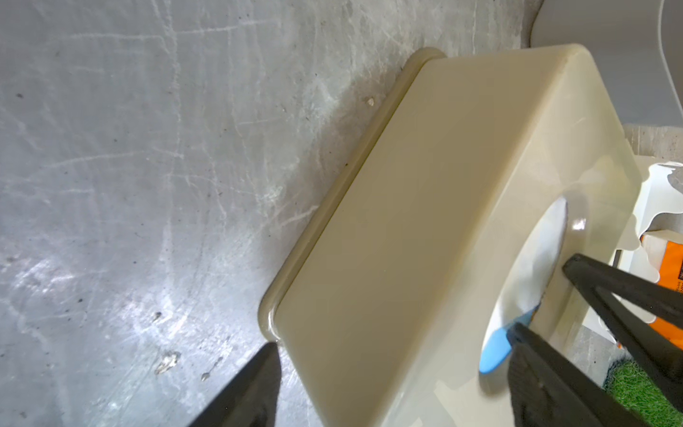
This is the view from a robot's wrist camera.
is point (x=646, y=242) further away than 200 millimetres from cam
Yes.
Determine whether point (x=38, y=376) is positioned at a distance of less than 70 millimetres from the camera.
No.
depth check: point (x=640, y=252) vs point (x=97, y=386), which is farther
Point (x=640, y=252).
How far is point (x=613, y=411) from where the picture was taken?
Around 57 millimetres.
Work out how far point (x=232, y=247) is from the camera's viewpoint.
Around 174 millimetres.
Range to point (x=302, y=7)?
Around 157 millimetres.
How far from point (x=646, y=242) is point (x=38, y=376)?
Around 561 millimetres.
dist point (x=640, y=252) to point (x=97, y=386)?
Around 531 millimetres.
